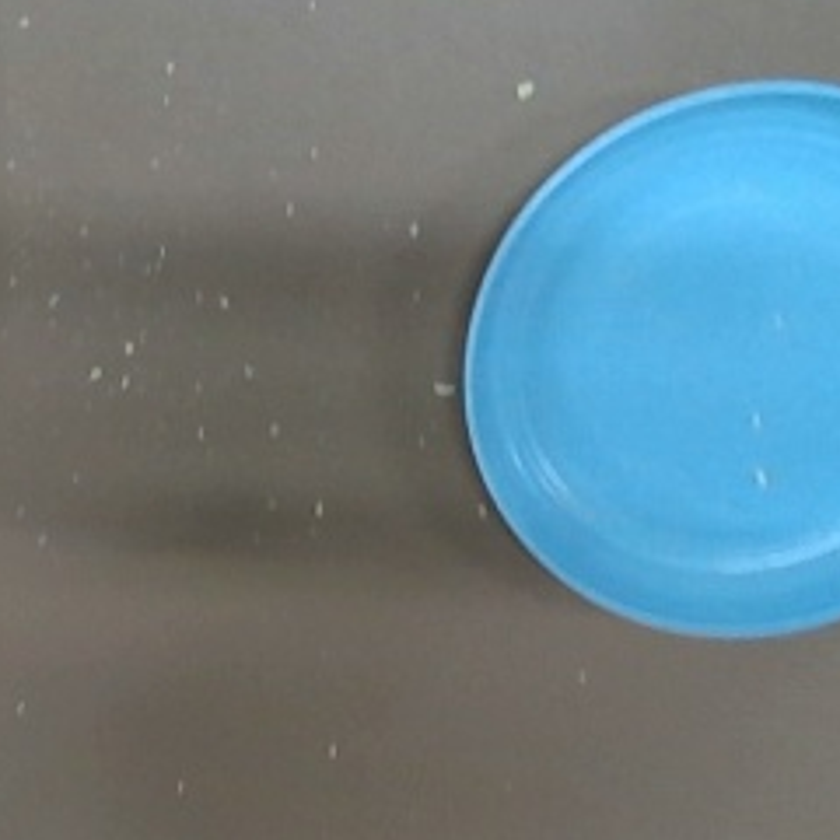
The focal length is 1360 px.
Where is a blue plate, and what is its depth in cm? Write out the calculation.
Pixel: (761, 330)
Opposite edges: (757, 85), (757, 635)
Span in pixels = 635 - 85 = 550 px
Real span ≈ 19.8 cm
Distance from the camera = focal length · real span / span in pixels = 1360 · 19.8 / 550 = 49.0 cm
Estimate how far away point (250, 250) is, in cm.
49.9
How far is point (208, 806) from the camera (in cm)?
58.1
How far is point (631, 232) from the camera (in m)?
0.475
